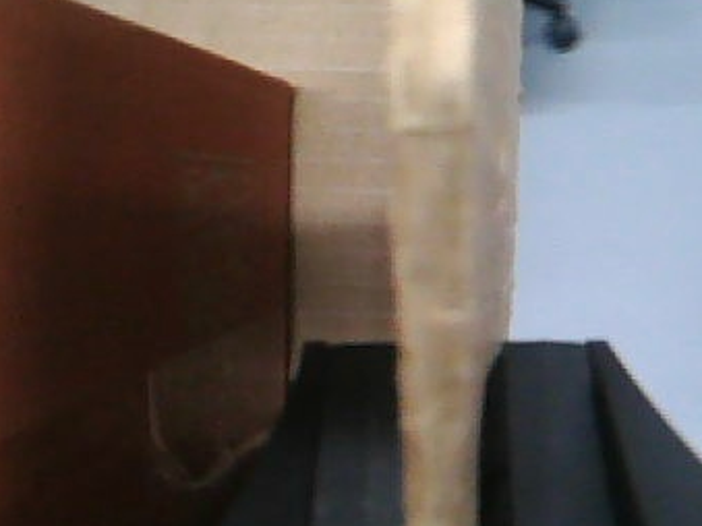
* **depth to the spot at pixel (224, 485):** 22 cm
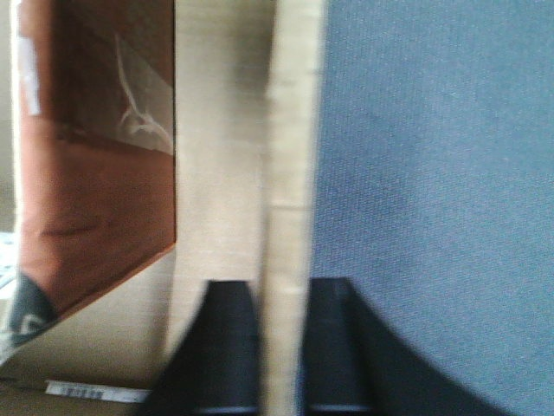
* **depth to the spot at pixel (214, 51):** 25 cm
